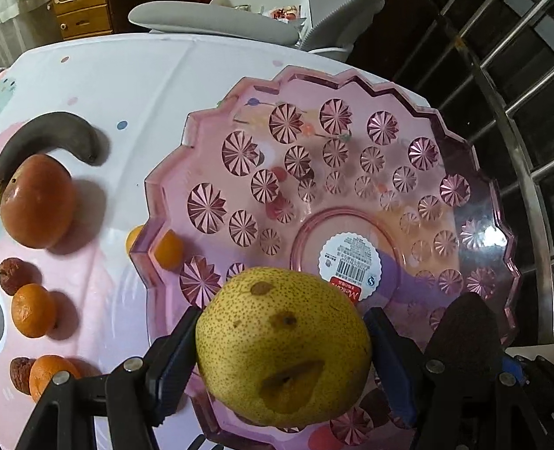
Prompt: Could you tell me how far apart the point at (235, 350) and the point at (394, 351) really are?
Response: 5.3 centimeters

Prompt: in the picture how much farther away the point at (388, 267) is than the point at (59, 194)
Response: 6.5 centimeters

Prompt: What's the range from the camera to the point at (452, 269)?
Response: 19.5 centimeters

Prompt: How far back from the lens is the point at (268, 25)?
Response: 28.0 centimeters

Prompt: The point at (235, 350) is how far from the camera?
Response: 7.5 centimeters

